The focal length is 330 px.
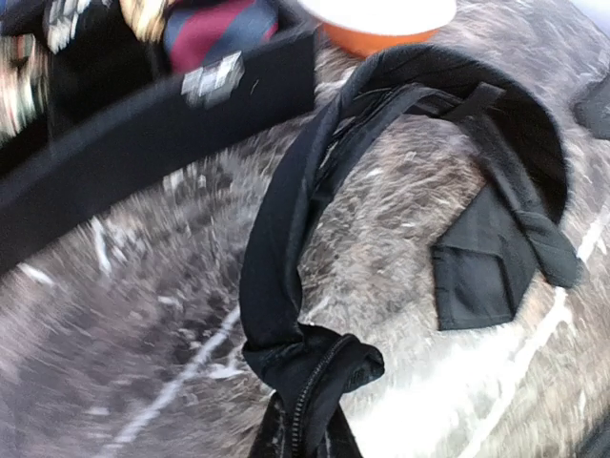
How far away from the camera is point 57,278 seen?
0.636 feet

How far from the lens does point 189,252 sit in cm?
19.7

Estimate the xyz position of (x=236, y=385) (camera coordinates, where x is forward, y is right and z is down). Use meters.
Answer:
(0.172, -0.034, 0.089)

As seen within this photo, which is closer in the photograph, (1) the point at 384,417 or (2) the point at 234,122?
(1) the point at 384,417

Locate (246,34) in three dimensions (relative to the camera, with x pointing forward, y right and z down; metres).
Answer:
(0.156, -0.028, -0.107)

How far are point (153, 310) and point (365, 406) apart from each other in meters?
0.139

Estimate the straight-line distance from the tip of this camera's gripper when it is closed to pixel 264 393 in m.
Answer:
0.089

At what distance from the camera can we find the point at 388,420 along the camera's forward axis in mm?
162

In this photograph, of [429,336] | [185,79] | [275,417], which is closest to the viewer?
[275,417]

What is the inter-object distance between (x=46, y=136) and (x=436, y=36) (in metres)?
0.339

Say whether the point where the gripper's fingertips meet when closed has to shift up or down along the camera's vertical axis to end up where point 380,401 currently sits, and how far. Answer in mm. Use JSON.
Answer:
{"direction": "down", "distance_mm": 44}

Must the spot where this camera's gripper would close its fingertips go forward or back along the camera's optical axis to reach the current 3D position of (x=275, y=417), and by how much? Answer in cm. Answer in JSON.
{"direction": "back", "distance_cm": 1.8}

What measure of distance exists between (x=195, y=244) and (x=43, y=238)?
0.118m

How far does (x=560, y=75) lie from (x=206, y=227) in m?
0.374

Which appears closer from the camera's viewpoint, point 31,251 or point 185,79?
point 185,79

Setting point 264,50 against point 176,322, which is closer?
point 264,50

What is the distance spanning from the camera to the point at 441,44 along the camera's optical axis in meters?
0.248

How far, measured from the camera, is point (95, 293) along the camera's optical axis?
19.0 cm

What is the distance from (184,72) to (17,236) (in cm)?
15.8

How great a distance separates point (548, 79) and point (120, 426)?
466 millimetres

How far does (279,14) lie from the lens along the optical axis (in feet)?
0.538

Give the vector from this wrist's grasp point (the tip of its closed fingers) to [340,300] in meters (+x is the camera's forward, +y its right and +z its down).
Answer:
(0.093, 0.023, -0.014)

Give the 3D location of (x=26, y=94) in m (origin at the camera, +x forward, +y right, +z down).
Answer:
(0.167, -0.197, -0.099)

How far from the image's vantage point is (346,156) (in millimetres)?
132

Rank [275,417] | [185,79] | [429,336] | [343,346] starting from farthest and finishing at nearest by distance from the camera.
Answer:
[429,336]
[185,79]
[343,346]
[275,417]

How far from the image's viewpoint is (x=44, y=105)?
0.592ft

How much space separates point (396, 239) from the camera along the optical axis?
19.4 cm
